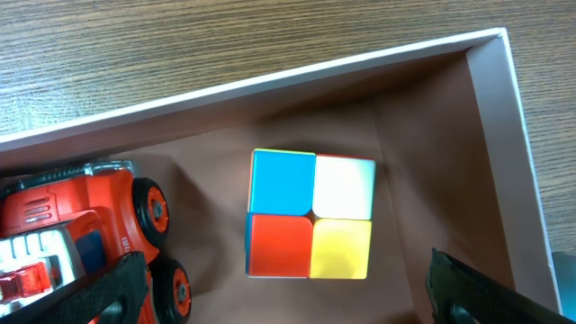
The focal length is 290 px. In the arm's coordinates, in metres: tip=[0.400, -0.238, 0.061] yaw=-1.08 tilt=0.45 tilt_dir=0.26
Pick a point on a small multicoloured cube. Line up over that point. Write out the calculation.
Small multicoloured cube: pixel (309, 217)
Spot straight below the gripper: (280, 246)
Gap right in the picture: about 0.012 m
Gap up in the picture: about 0.012 m
Picture right, in the arm's axes = (cos(yaw), sin(yaw)) = (cos(-1.08), sin(-1.08)) = (0.471, -0.882)
Picture up, in the arm's axes = (-sin(yaw), cos(yaw)) = (0.882, 0.471)
Move = gap right * picture right + gap up * picture up = 0.012 * (0.471, -0.882) + 0.012 * (0.882, 0.471) = (0.016, -0.005) m
Target = tip + move = (0.400, -0.238) + (0.016, -0.005) = (0.416, -0.243) m
Length of the move = sqrt(0.016^2 + (-0.005)^2) = 0.017 m
Already lined up (within 0.02 m)? 0.017 < 0.02, so yes
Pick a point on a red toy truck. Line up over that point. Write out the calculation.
Red toy truck: pixel (85, 212)
Spot straight below the gripper: (280, 246)
Gap right in the picture: about -0.074 m
Gap up in the picture: about 0.015 m
Picture right, in the arm's axes = (cos(yaw), sin(yaw)) = (cos(-1.08), sin(-1.08)) = (0.471, -0.882)
Picture up, in the arm's axes = (-sin(yaw), cos(yaw)) = (0.882, 0.471)
Move = gap right * picture right + gap up * picture up = -0.074 * (0.471, -0.882) + 0.015 * (0.882, 0.471) = (-0.022, 0.072) m
Target = tip + move = (0.400, -0.238) + (-0.022, 0.072) = (0.378, -0.166) m
Length of the move = sqrt((-0.022)^2 + 0.072^2) = 0.075 m
Already lined up (within 0.02 m)? 0.075 >= 0.02, so no
